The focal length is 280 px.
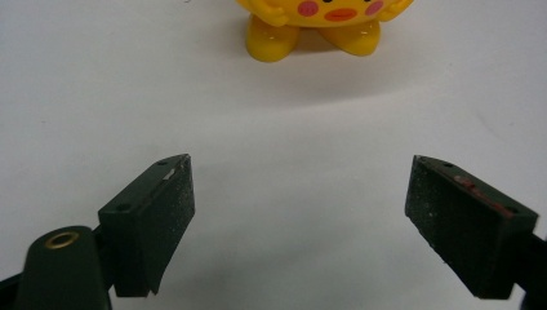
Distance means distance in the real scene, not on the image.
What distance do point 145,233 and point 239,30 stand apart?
0.156 m

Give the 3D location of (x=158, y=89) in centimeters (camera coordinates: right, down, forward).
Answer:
(-6.4, -3.6, 15.5)

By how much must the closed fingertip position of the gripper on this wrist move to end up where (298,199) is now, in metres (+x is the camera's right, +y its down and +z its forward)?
(0.002, 0.014, 0.020)

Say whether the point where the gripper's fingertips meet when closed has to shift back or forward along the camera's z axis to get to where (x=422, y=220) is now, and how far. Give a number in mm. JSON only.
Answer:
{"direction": "back", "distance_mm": 26}

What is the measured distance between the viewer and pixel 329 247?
0.407ft

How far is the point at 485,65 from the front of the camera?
19.4 cm

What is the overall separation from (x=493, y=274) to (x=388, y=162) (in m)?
0.087

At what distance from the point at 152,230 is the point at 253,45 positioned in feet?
0.437

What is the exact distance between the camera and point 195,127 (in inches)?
5.76

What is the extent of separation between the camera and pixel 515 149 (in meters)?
0.161

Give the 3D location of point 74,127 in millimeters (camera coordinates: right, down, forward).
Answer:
(-100, -14, 139)

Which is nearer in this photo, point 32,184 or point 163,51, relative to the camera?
point 32,184

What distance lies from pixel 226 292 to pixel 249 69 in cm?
12.2

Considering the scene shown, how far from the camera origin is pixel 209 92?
0.158m

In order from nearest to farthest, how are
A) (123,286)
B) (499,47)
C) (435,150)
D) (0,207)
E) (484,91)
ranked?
(123,286)
(0,207)
(435,150)
(484,91)
(499,47)

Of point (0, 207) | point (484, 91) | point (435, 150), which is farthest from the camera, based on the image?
point (484, 91)

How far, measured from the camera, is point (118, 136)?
0.457ft

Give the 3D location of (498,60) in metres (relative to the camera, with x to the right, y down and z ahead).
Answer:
(0.160, -0.068, 0.198)

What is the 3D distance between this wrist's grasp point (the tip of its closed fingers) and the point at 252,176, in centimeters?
3.0

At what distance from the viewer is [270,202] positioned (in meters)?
0.131

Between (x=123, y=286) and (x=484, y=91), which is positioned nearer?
(x=123, y=286)

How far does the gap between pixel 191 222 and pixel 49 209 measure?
61mm

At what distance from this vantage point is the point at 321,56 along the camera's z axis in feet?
0.595

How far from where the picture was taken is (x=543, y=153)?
0.162m

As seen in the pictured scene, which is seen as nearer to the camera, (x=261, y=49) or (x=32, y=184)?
(x=32, y=184)

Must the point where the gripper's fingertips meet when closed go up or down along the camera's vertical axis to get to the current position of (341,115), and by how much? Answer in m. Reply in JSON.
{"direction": "up", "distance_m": 0.030}

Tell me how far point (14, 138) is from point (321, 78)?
0.535 ft
